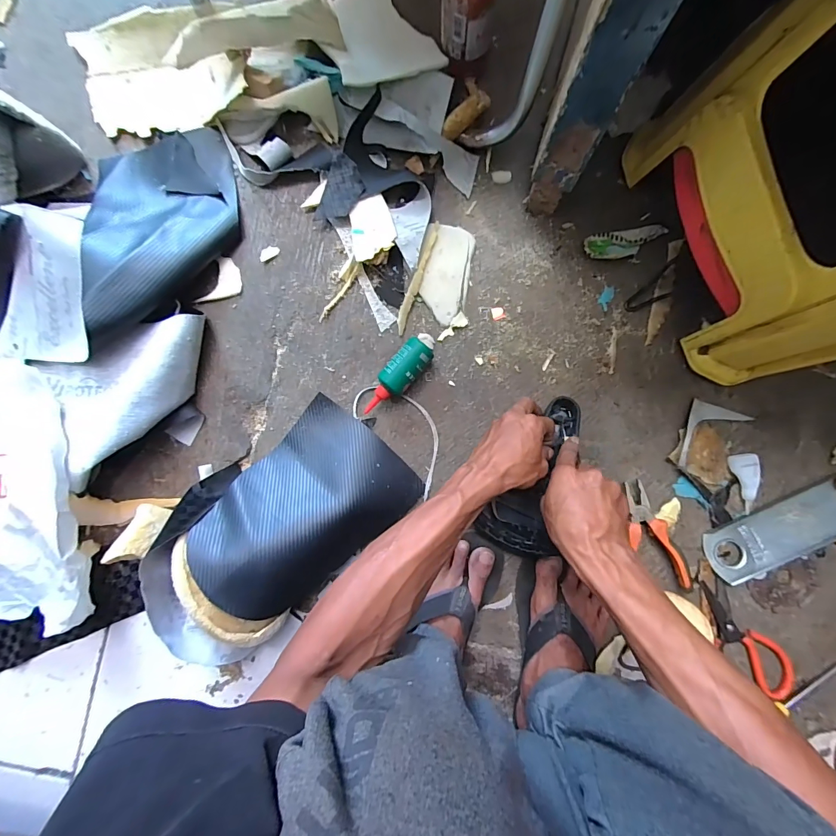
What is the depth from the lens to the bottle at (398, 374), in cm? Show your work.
Opposite edges: (432, 337), (363, 414)
Physical size across the view ≈ 14.0 cm
Apparent size = sqrt((432 - 363)^2 + (414 - 337)^2) = 103 px
Focal length ≈ 390 px
Depth = focal length * physical size / apparent size = 390 * 14.0 / 103 = 53.0 cm
